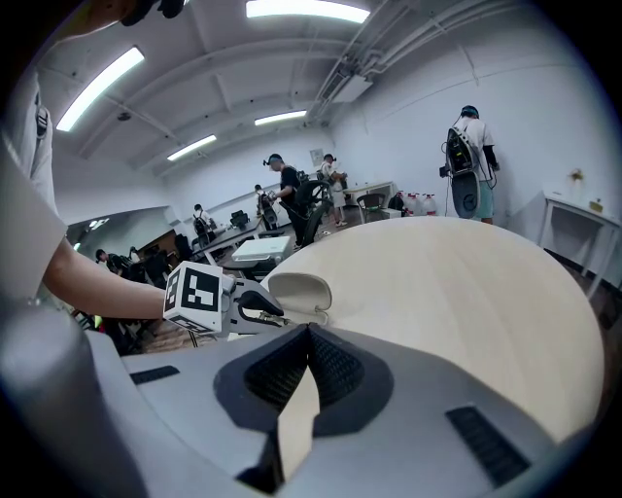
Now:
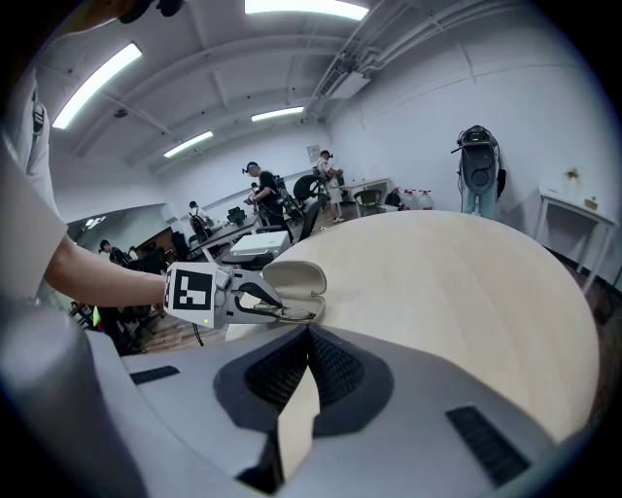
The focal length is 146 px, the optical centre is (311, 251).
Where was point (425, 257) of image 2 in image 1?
[430, 267]
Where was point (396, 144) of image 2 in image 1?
[399, 147]
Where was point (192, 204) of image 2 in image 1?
[197, 207]
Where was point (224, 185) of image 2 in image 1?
[227, 188]
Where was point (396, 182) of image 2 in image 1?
[399, 186]
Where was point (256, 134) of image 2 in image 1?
[259, 138]
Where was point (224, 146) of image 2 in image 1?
[227, 150]
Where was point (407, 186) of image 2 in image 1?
[410, 190]
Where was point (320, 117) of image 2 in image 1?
[323, 120]
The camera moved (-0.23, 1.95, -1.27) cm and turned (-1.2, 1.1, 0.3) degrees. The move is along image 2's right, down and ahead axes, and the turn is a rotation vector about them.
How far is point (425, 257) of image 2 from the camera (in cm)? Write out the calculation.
Same point in image 1: (430, 267)
Lens distortion: too large to triangulate
Estimated depth ≈ 35.0 cm
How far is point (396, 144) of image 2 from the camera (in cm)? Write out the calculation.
Same point in image 1: (399, 147)
Lens distortion: too large to triangulate
Estimated depth ≈ 222.5 cm
